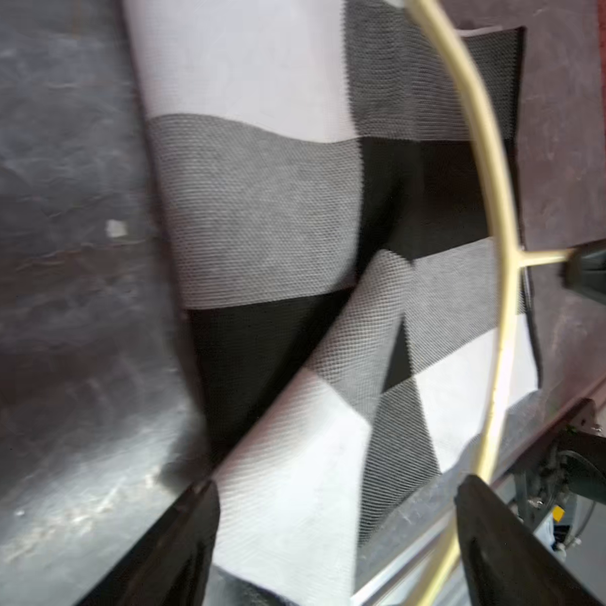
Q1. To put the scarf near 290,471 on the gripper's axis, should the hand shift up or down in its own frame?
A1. Go down.

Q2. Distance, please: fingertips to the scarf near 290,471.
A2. Around 55 mm, I'd say.

